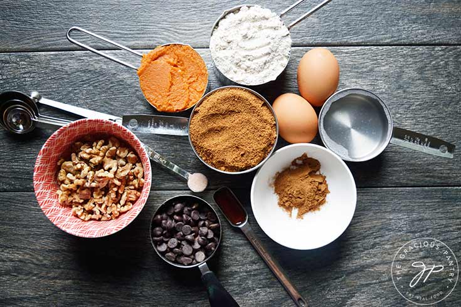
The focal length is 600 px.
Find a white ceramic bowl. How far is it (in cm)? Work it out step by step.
Position in the image: (311, 221)
Opposite edges: (254, 216), (355, 185)
Apparent size = √((355 − 254)² + (216 − 185)²) = 106 px
Actual size ≈ 10.8 cm
Depth = focal length × actual size ÷ apparent size = 600 × 10.8 ÷ 106 = 61.1 cm
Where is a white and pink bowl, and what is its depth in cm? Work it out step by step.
Position in the image: (51, 180)
Opposite edges: (76, 234), (90, 119)
Apparent size = √((90 − 76)² + (234 − 119)²) = 116 px
Actual size ≈ 11.2 cm
Depth = focal length × actual size ÷ apparent size = 600 × 11.2 ÷ 116 = 57.9 cm
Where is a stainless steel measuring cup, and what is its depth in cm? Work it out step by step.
Position in the image: (114, 58)
Opposite edges: (68, 31), (204, 92)
Apparent size = √((204 − 68)² + (92 − 31)²) = 149 px
Actual size ≈ 15.2 cm
Depth = focal length × actual size ÷ apparent size = 600 × 15.2 ÷ 149 = 61.2 cm
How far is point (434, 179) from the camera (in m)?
0.64
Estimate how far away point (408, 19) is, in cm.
63.7
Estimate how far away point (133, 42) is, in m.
0.63
